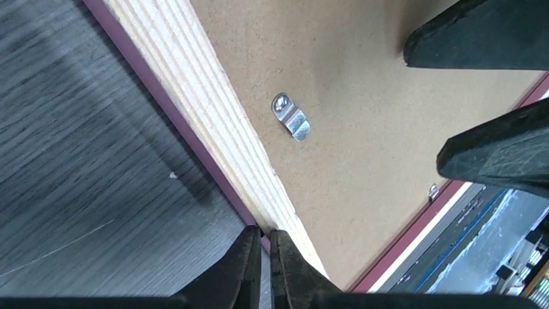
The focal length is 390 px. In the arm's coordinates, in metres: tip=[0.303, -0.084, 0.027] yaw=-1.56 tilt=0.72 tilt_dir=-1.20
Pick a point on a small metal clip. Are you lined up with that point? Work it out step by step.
Small metal clip: pixel (289, 113)
Where the gripper would land if lowered vertically: (243, 216)
Gap right in the picture ≈ 0.024 m
Gap up in the picture ≈ 0.038 m
Picture right, in the arm's axes = (cos(yaw), sin(yaw)) = (cos(-1.56), sin(-1.56)) = (0.011, -1.000)
Picture up, in the arm's axes = (-sin(yaw), cos(yaw)) = (1.000, 0.011)
Move = gap right * picture right + gap up * picture up = 0.024 * (0.011, -1.000) + 0.038 * (1.000, 0.011) = (0.038, -0.024) m
Goal = tip + move = (0.303, -0.084) + (0.038, -0.024) = (0.341, -0.108) m
Distance to move = sqrt(0.038^2 + (-0.024)^2) = 0.045 m
Lined up (within 0.02 m)? 0.045 >= 0.02, so no
